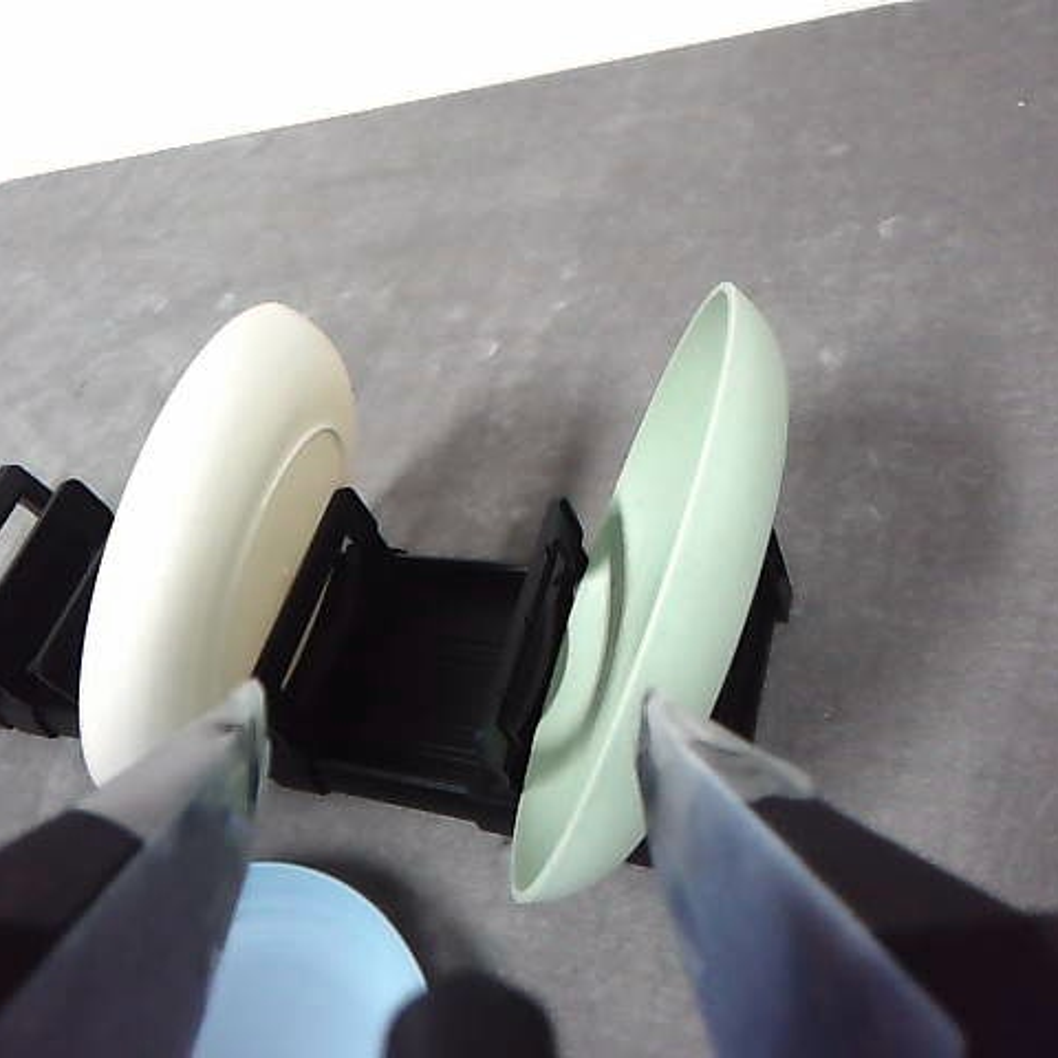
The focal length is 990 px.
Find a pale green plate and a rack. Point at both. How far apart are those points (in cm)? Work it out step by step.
Pale green plate: at (668, 594), depth ~ 21.9 cm
Rack: at (391, 660), depth ~ 45.1 cm
Offset in the image plane ~ 8.9 cm
Depth offset = 45.1 - 21.9 = 23.2 cm
Total distance = sqrt(offset in the image plane**2 + depth offset**2) = sqrt(8.9**2 + 23.2**2) = 24.8 cm
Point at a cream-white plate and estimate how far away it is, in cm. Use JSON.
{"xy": [208, 560], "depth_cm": 31.1}
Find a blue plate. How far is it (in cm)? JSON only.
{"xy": [307, 970], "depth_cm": 38.3}
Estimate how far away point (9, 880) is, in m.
0.082
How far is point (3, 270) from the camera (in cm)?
85.2
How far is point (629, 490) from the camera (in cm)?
40.2
